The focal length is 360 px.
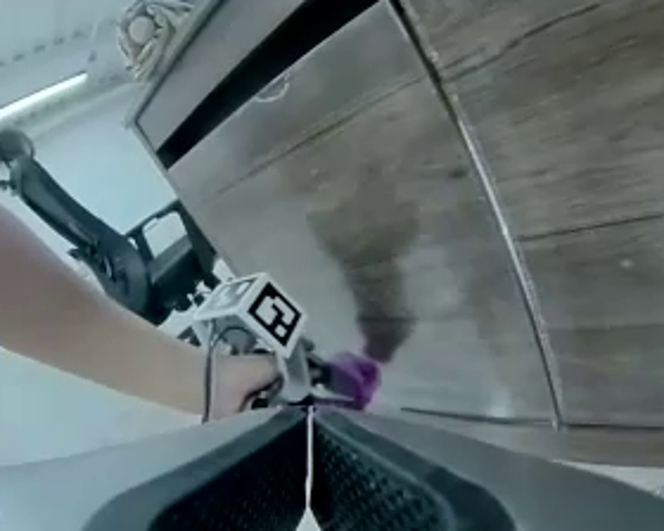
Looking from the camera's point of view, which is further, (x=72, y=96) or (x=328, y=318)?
(x=72, y=96)

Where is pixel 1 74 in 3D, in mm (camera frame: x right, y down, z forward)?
(-3306, -1841, 2452)

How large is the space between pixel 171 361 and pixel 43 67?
438.8cm

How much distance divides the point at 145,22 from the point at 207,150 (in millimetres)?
151

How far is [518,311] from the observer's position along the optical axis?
295 millimetres

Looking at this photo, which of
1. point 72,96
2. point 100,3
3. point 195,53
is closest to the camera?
point 195,53

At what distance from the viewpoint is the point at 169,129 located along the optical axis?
386 mm

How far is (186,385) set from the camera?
0.29m

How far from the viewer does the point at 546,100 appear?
183mm

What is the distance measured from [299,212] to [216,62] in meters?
0.17

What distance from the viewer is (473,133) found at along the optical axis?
0.726ft

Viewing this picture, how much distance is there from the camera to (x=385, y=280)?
0.36 meters

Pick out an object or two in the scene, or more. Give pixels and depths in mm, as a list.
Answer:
- cloth (354, 380): 413 mm

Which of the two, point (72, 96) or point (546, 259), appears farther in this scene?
point (72, 96)

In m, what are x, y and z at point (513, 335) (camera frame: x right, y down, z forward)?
(0.167, 0.066, 0.314)

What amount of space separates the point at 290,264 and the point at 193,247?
2.906 ft

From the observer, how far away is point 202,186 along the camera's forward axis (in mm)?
424

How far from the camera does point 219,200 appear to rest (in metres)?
0.42
